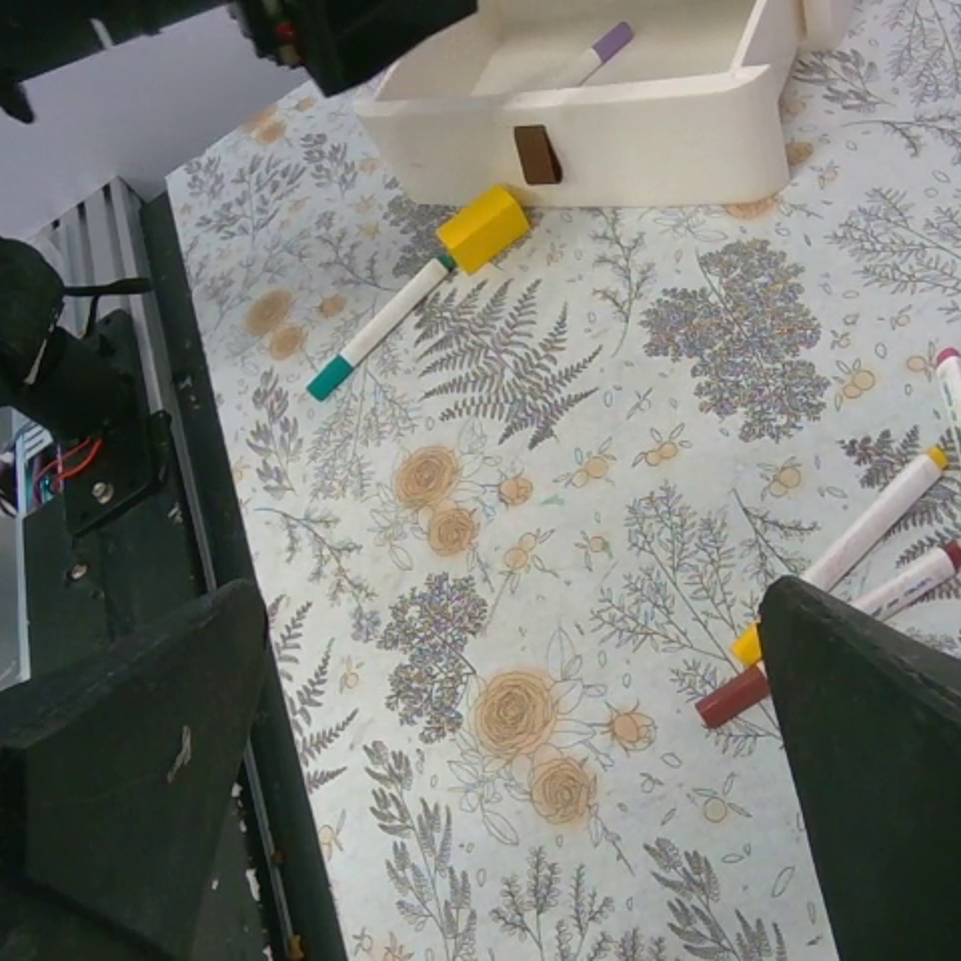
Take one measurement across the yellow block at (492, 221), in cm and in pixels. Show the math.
Actual size ≈ 5.0 cm
Edge pixels: (451, 253), (517, 204)
Apparent size = √((517 − 451)² + (253 − 204)²) = 82 px
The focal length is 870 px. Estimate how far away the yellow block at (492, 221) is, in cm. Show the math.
Depth = focal length × actual size ÷ apparent size = 870 × 5.0 ÷ 82 = 53.0 cm
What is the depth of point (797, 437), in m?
0.403
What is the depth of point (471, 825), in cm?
37.2
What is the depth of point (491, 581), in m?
0.429
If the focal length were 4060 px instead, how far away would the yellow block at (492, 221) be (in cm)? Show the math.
Depth = focal length × actual size ÷ apparent size = 4060 × 5.0 ÷ 82 = 247.6 cm
